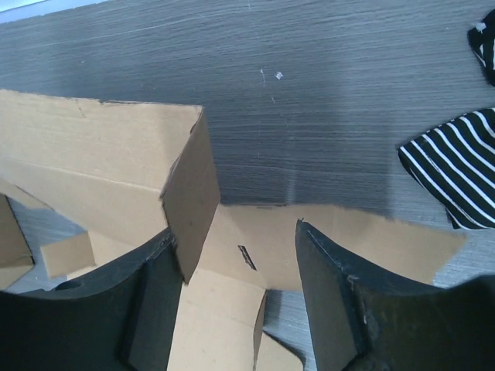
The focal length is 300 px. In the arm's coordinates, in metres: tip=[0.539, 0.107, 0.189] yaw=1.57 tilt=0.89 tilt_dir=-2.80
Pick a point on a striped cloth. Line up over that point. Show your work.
Striped cloth: pixel (451, 160)
Where the gripper would land: (307, 198)
Error right in the image ≈ 0.120 m
Error up in the image ≈ 0.035 m
Image right, in the arm's axes = (cos(yaw), sin(yaw)) = (cos(1.57), sin(1.57)) = (0.001, 1.000)
Image up, in the arm's axes = (-sin(yaw), cos(yaw)) = (-1.000, 0.001)
Move = error right × image right + error up × image up = 0.120 × (0.001, 1.000) + 0.035 × (-1.000, 0.001) = (-0.035, 0.120) m
Target = tip + move = (0.539, 0.107) + (-0.035, 0.120) = (0.504, 0.227) m
Length of the move = √((-0.035)² + 0.120²) = 0.125 m
Lined up already (within 0.02 m)? 0.125 ≥ 0.02, so no
